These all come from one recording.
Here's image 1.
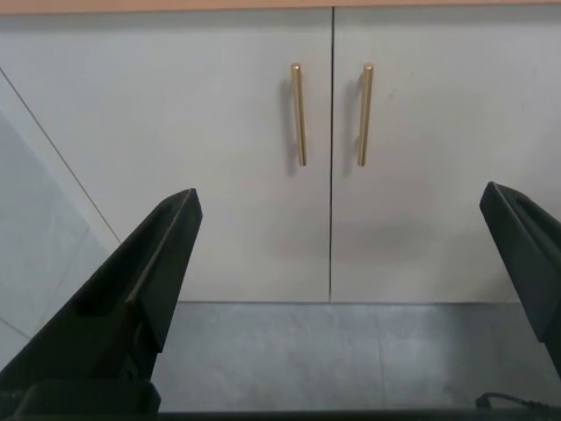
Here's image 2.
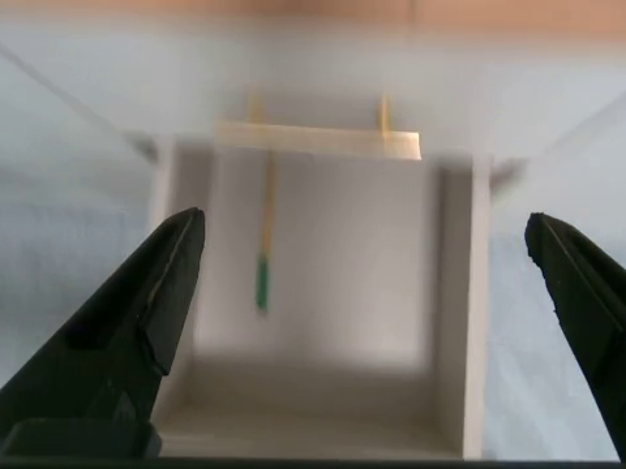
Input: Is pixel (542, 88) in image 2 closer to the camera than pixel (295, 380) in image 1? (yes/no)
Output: yes
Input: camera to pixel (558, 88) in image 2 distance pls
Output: 10.0 inches
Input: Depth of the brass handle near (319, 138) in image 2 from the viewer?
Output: 13.1 inches
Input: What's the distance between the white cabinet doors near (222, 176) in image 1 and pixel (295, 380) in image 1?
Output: 20.3 inches
